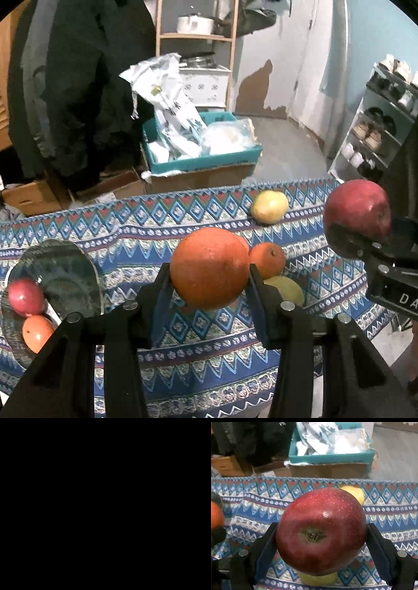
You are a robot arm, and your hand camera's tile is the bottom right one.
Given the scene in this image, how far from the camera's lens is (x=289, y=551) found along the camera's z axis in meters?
0.091

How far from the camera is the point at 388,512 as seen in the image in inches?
13.26

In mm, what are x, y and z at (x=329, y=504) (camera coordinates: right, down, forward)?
(10, -1, 91)

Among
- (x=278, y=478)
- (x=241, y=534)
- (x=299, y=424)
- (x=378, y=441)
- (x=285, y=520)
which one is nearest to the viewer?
(x=285, y=520)

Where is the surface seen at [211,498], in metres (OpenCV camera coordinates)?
(-0.351, -0.013, 0.386)

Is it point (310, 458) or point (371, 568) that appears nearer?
point (371, 568)

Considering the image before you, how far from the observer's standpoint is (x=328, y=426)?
22.95 inches

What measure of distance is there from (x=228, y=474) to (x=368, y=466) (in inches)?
39.41

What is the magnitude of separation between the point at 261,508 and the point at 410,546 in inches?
15.58

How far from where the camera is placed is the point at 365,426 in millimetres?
972

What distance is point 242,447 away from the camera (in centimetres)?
57.9

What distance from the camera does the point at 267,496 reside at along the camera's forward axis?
0.389 meters

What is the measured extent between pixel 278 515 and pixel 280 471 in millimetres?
484

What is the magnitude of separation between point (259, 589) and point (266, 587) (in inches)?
0.77

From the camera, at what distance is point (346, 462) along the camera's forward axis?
531 millimetres

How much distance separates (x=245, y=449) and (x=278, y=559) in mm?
550

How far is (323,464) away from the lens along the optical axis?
1.763 feet

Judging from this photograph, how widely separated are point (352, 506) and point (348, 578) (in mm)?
234

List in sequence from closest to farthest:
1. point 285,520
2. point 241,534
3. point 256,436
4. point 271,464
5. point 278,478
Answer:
point 285,520, point 241,534, point 278,478, point 256,436, point 271,464

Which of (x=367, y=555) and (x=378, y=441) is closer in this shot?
(x=367, y=555)

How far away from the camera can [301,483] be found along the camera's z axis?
39.5 cm

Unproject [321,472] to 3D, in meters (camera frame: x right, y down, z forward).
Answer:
(0.030, -0.139, 0.582)

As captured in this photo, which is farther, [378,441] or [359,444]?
[378,441]
